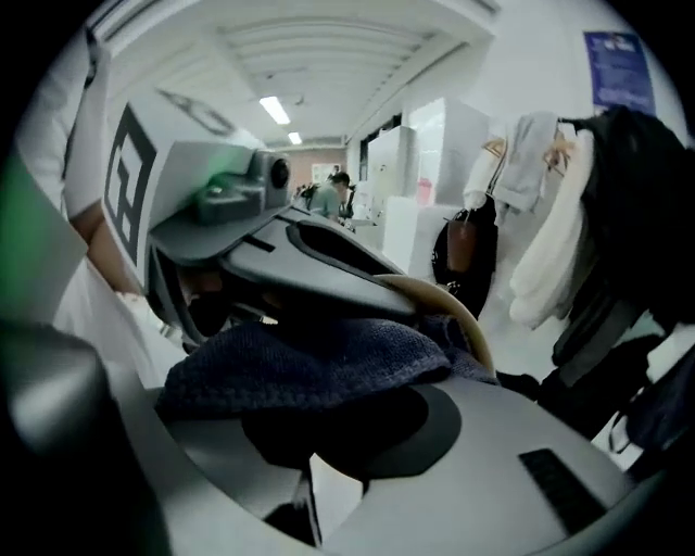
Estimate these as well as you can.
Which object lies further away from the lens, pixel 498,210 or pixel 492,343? Of pixel 498,210 and pixel 492,343, the camera is farther from pixel 492,343.
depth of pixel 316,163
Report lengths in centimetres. The camera sees pixel 316,163 at a depth of 416.3 centimeters.
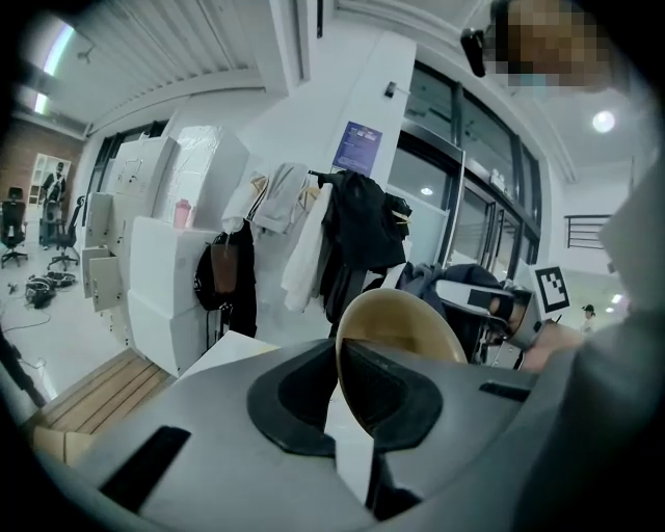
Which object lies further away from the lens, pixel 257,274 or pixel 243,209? Of pixel 257,274 and pixel 243,209, the camera is farther from pixel 257,274.
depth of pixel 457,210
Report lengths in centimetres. The camera sees pixel 457,210 at a depth of 149.1 centimeters.
